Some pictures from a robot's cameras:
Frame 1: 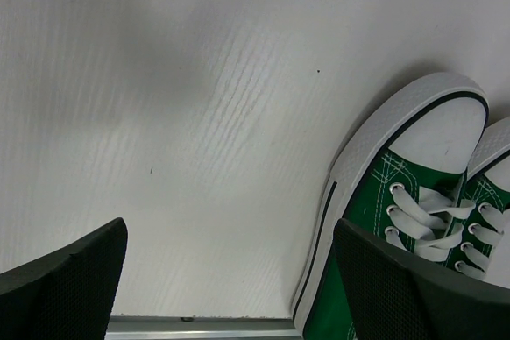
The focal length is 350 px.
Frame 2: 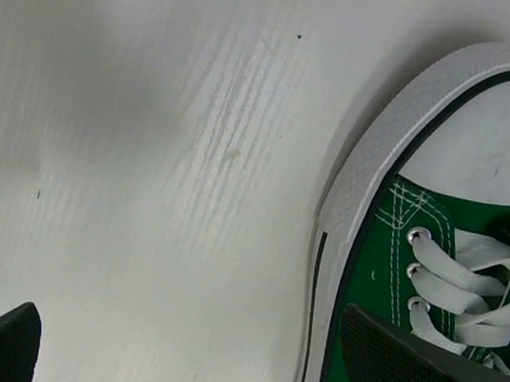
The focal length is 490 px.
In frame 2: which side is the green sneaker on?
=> right
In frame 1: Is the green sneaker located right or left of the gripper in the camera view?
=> right
